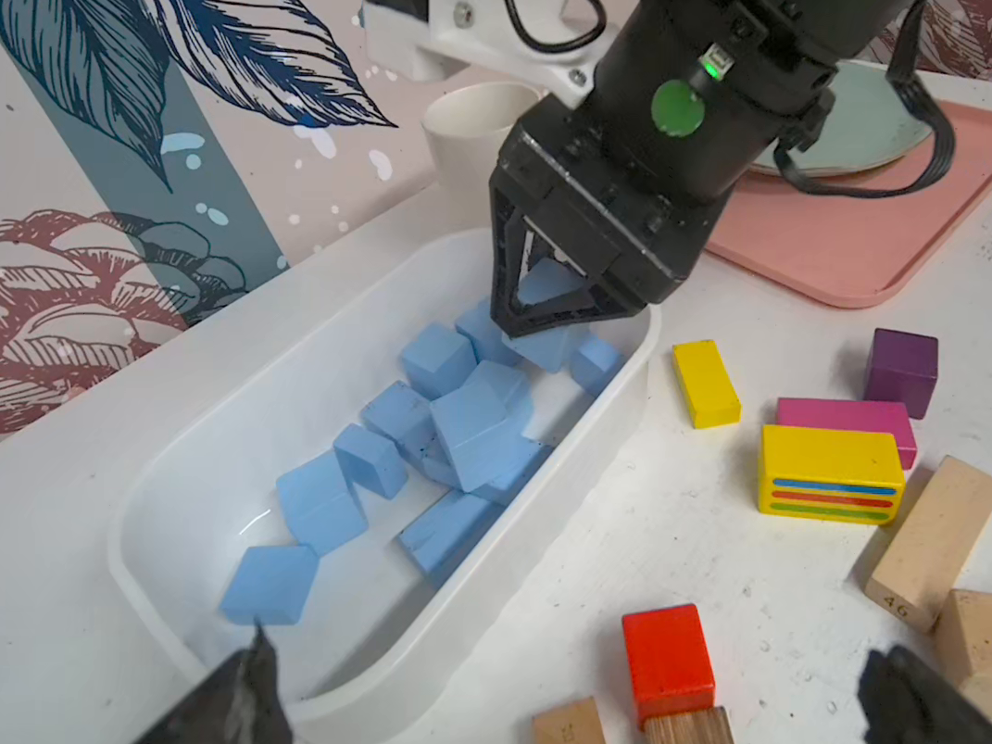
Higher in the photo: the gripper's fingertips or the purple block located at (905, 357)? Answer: the purple block located at (905, 357)
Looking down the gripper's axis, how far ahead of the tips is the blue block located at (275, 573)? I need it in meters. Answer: 0.145
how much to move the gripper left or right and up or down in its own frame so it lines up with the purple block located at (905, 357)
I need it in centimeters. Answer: 17.1 to the right and 6.9 down
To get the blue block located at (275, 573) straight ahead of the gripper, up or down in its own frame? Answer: down
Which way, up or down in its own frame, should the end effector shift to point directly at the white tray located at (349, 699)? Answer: down
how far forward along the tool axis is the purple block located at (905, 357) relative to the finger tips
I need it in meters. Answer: 0.208
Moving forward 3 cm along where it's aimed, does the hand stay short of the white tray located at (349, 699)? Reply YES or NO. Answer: YES
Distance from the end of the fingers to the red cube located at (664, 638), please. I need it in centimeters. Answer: 15.3
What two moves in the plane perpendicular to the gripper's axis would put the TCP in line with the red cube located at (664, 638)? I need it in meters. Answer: 0.037 to the right and 0.115 down
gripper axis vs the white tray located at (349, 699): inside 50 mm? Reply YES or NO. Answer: NO
